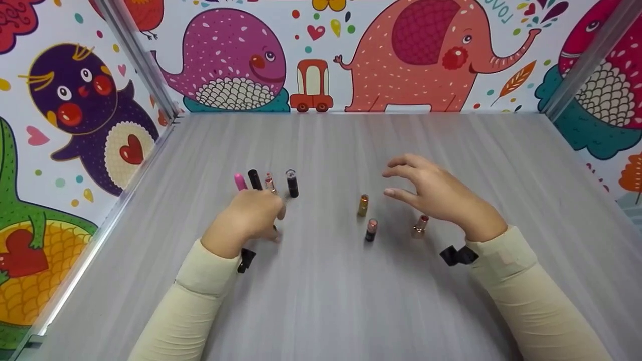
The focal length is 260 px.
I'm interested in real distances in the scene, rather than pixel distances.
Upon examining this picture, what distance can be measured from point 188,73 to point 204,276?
0.66 meters

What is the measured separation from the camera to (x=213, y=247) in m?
0.35

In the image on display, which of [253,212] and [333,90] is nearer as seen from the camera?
[253,212]

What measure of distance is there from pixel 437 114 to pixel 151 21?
0.84 m

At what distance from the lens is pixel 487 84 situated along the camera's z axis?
2.509 feet

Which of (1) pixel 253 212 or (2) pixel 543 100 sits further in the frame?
(2) pixel 543 100

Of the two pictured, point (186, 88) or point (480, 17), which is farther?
point (186, 88)

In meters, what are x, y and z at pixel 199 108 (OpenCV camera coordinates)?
(-0.409, -0.226, 0.873)

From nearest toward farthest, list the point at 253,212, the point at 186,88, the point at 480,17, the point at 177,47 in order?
the point at 253,212, the point at 480,17, the point at 177,47, the point at 186,88

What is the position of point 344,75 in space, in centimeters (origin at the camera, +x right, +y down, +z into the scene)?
(6.6, -29.2, 76.3)

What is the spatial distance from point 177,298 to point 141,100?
66.2 cm

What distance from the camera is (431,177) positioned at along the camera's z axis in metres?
0.41

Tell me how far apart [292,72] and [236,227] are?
0.55 metres

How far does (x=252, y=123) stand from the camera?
31.28 inches

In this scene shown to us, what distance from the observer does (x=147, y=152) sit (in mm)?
793

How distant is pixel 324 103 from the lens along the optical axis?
2.754 ft

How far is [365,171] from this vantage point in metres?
0.65

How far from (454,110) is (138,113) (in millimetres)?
952

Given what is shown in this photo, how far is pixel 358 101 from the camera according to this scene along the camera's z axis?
0.83m

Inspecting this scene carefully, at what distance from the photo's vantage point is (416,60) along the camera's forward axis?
28.37 inches

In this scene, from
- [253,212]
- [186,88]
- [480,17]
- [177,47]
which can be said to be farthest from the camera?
[186,88]

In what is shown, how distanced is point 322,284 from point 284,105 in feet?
1.90

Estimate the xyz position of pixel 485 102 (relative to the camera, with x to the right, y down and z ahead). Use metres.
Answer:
(0.506, -0.227, 0.807)
